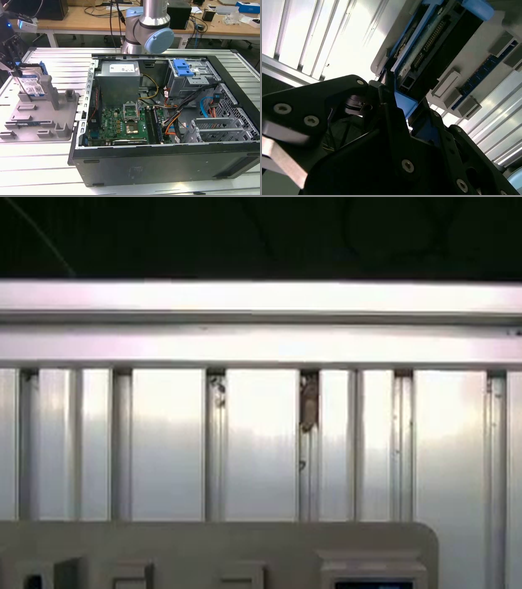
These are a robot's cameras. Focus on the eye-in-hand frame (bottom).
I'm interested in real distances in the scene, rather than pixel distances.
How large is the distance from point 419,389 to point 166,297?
0.374ft

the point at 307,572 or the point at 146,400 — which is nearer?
the point at 307,572

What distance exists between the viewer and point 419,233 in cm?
113.7

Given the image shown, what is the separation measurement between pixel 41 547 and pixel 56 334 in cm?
9.1

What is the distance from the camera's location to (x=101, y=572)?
273 millimetres

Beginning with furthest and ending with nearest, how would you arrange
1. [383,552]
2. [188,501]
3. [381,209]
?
1. [381,209]
2. [188,501]
3. [383,552]

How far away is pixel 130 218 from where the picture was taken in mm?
1209

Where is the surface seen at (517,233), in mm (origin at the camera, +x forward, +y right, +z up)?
(1115, 432, 269)

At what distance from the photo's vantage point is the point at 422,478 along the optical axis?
0.276m

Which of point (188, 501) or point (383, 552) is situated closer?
point (383, 552)

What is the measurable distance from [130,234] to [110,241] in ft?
0.118

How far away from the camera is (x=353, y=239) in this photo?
1.151 meters

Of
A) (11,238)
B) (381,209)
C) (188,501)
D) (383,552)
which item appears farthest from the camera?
(11,238)

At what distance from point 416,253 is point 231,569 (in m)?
0.963

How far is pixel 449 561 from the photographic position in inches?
10.60

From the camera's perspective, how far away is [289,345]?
29.1 cm

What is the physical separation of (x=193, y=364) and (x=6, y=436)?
0.086m

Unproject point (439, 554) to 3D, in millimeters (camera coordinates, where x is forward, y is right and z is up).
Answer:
(265, 74, -67)

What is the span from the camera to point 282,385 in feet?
0.948

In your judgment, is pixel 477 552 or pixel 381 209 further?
pixel 381 209

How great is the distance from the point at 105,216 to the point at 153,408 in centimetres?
99.1

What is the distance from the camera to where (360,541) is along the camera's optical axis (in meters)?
0.268

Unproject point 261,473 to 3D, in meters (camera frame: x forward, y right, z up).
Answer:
(0.285, 0.000, -0.034)
